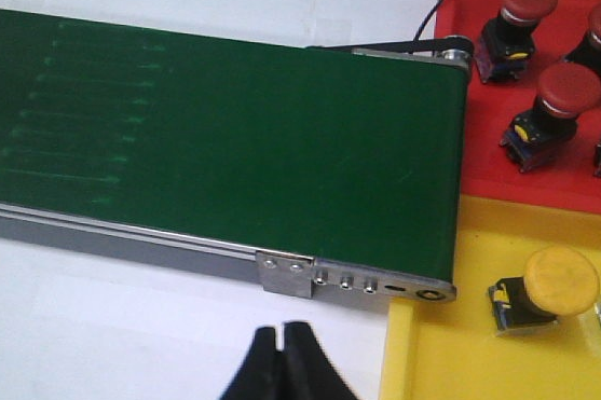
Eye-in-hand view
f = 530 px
Range to the yellow cap near (x=560, y=279)?
Close to 282 mm.
If we only count the gripper's forward direction, how far is the red tray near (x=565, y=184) from the fingertips?
Close to 274 mm.
Which way should I jog the tool to line it up with the red tray, left or right?
The red tray? right.
